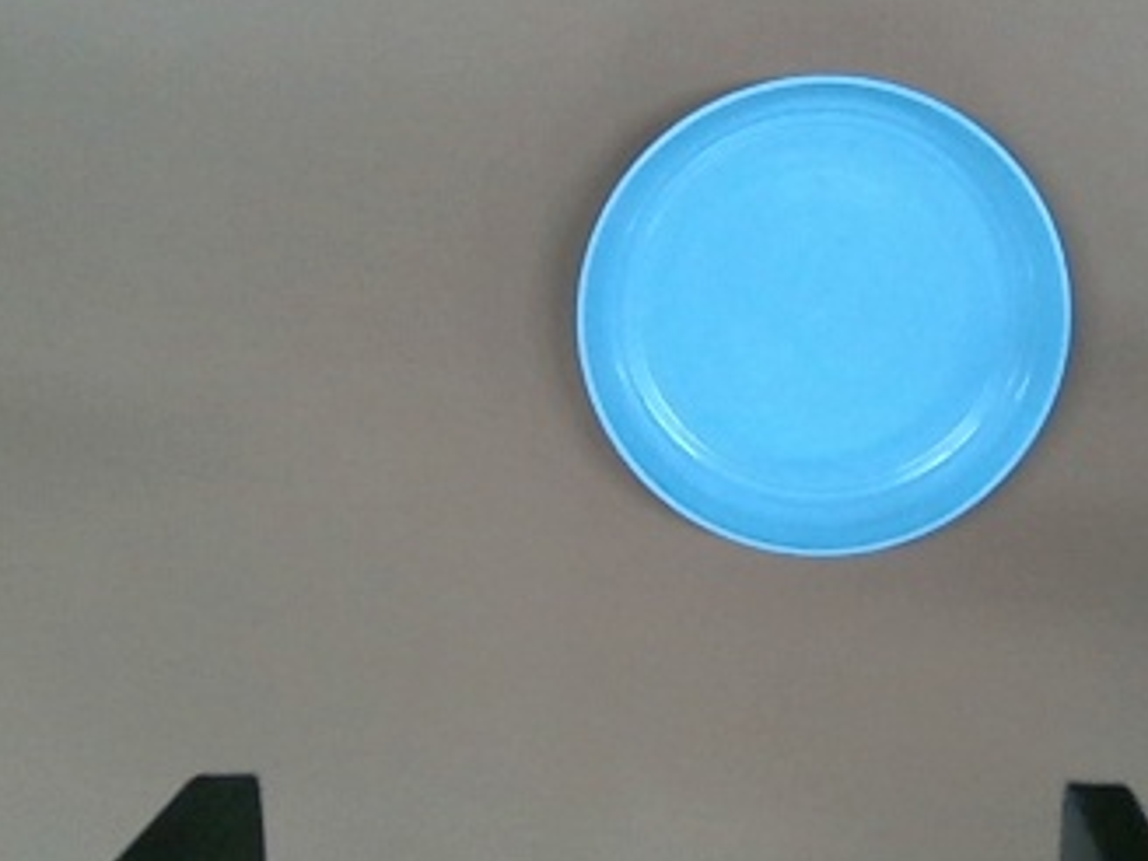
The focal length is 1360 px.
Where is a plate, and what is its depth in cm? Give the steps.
Pixel: (820, 288)
Edges: (579, 316), (1069, 316)
Size in pixels = 1069 − 579 = 490 px
Real size ≈ 19.8 cm
Depth = focal length × real size / size in pixels = 1360 × 19.8 / 490 = 55.0 cm
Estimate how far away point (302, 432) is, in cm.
58.1
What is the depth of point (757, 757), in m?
0.614
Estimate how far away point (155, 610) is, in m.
0.599
